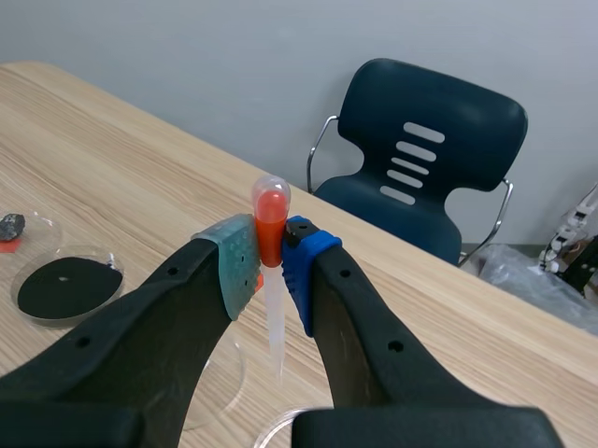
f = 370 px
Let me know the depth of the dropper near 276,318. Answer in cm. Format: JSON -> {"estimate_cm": 14.7}
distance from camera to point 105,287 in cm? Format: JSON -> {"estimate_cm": 34.2}
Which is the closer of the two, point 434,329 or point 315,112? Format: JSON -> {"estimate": "point 434,329"}
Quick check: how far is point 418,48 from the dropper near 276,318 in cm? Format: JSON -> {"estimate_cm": 98.9}
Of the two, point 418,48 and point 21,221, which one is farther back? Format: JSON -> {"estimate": "point 418,48"}
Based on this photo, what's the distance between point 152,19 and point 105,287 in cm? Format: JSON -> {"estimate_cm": 79.3}
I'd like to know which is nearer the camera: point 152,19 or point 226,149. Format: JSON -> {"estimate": "point 152,19"}
